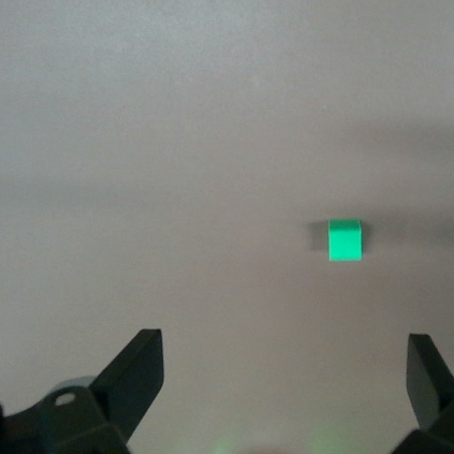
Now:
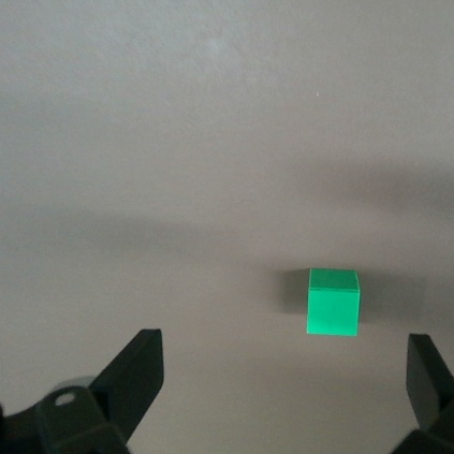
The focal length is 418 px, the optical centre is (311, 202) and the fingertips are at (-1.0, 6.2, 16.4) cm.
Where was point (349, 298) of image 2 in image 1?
[354, 235]
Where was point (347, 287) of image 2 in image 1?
[353, 228]
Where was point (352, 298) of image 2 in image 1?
[357, 235]
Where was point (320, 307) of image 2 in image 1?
[336, 241]
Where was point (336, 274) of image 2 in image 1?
[345, 221]
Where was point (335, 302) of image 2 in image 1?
[346, 238]
